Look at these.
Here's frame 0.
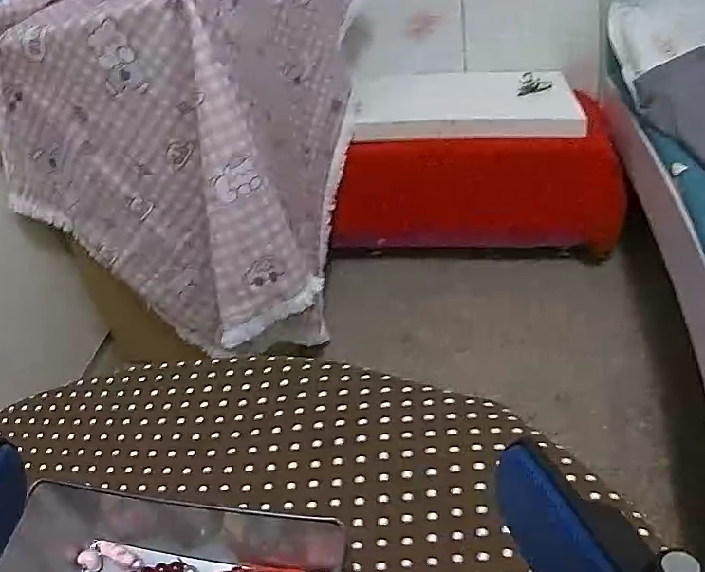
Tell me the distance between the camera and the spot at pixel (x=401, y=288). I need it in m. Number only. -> 1.453
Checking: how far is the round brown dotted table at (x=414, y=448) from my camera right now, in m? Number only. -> 0.301
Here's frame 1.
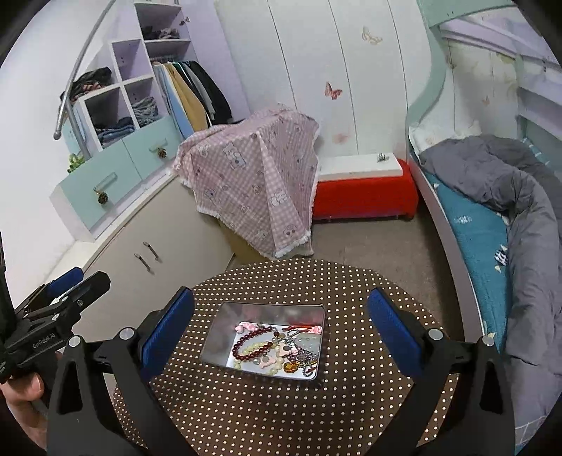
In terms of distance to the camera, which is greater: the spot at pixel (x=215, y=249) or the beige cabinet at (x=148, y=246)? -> spot at pixel (x=215, y=249)
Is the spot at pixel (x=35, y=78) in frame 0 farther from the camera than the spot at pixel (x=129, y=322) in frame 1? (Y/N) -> Y
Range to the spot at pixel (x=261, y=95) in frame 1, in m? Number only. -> 1.343
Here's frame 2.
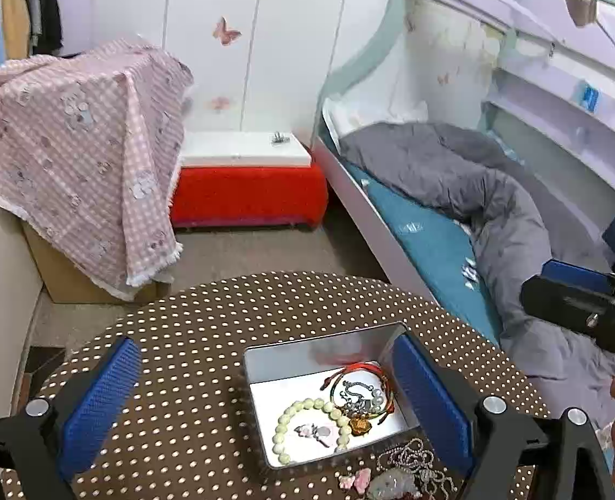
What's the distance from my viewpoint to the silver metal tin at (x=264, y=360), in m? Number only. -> 0.248
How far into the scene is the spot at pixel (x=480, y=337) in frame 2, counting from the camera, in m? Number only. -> 0.376
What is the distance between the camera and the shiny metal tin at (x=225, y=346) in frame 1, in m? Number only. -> 0.269
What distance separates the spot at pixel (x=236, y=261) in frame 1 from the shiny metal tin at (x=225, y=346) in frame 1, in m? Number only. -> 1.211
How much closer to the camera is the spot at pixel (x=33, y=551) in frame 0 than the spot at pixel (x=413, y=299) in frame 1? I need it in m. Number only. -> 0.050
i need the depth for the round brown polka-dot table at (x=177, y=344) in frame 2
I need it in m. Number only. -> 0.293
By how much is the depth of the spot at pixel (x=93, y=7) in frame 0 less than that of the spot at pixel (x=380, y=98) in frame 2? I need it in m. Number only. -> 0.786
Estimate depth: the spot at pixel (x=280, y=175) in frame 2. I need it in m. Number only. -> 1.389
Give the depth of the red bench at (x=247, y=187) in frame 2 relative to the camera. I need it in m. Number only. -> 1.375
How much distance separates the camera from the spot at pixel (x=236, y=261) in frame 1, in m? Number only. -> 1.458
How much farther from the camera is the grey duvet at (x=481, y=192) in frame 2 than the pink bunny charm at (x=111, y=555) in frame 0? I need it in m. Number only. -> 0.793
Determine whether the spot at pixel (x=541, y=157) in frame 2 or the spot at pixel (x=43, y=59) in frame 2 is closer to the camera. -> spot at pixel (x=43, y=59) in frame 2
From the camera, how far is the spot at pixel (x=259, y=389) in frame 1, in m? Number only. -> 0.230
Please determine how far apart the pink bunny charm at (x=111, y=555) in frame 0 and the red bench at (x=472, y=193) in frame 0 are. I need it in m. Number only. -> 1.206
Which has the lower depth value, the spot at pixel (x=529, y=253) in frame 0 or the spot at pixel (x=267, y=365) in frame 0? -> spot at pixel (x=267, y=365) in frame 0
